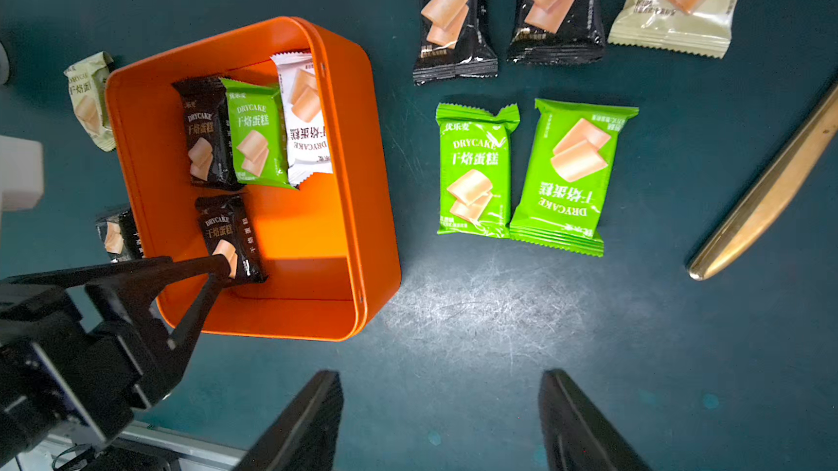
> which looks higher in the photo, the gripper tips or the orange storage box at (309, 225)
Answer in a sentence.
In the photo, the orange storage box at (309, 225) appears higher than the gripper tips.
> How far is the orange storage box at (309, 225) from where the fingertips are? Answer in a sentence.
The fingertips are 0.209 m from the orange storage box at (309, 225).
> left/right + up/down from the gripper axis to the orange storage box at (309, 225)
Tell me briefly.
You'd move 0.104 m to the left and 0.044 m down.
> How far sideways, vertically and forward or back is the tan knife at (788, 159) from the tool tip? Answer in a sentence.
0.178 m to the right, 0.035 m up and 0.099 m forward to get there.
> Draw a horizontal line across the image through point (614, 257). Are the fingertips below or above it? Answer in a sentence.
The fingertips appear below point (614, 257) in the image.
